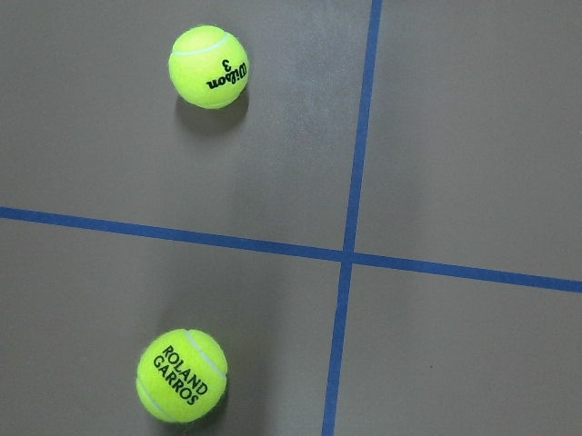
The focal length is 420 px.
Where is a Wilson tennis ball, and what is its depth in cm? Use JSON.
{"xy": [209, 61], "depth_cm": 34.2}
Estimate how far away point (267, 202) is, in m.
0.39
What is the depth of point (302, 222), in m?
0.38
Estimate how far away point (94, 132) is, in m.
0.40
